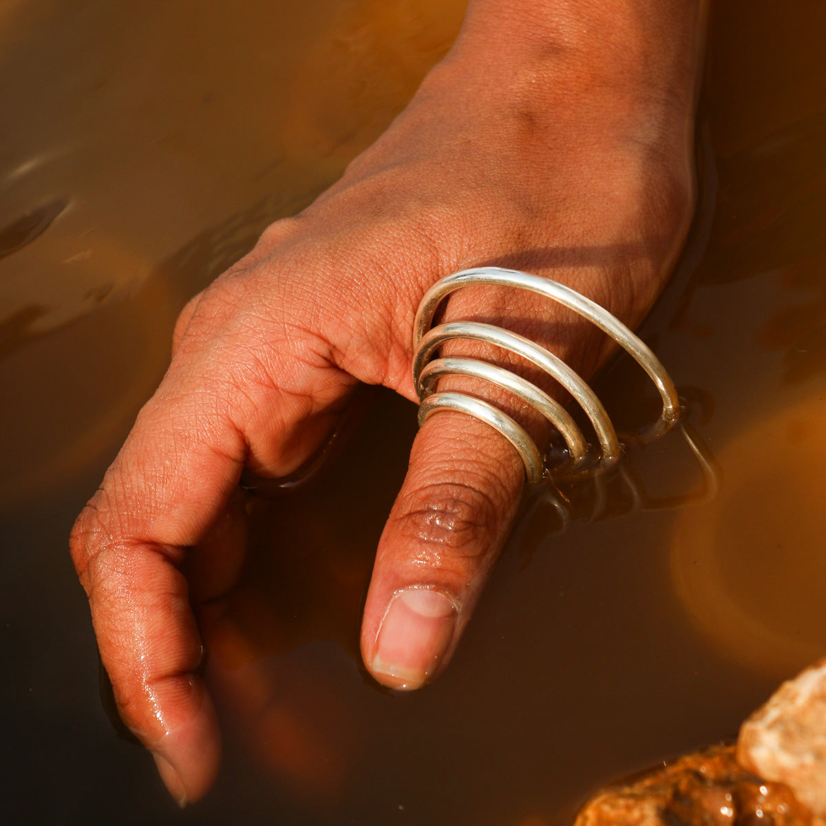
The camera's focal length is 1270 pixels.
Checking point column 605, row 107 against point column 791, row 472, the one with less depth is point column 791, row 472.
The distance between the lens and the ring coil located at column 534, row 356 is 22 centimeters.
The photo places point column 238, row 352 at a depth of 25 centimeters.
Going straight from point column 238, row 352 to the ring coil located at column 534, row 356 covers 6 centimeters.
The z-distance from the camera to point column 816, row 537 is 23 centimeters.
